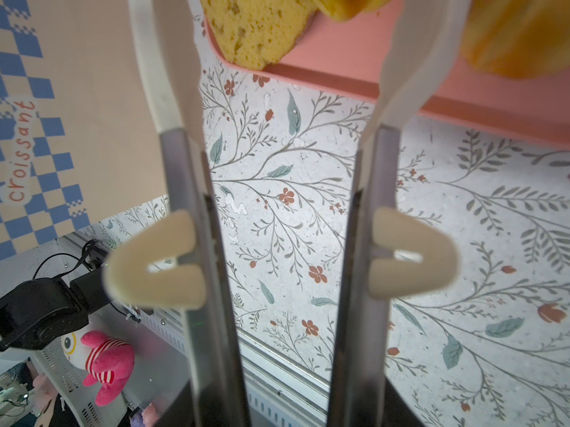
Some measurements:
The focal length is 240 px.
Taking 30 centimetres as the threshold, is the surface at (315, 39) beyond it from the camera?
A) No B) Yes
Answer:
A
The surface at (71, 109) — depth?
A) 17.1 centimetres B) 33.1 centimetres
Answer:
A
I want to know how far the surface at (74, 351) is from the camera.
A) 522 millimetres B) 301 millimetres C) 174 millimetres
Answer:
A
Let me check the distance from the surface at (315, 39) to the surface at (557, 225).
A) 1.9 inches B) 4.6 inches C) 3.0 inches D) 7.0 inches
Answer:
D
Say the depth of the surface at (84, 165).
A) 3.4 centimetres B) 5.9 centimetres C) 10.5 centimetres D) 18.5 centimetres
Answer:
D
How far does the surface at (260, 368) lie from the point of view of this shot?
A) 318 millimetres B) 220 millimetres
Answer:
A
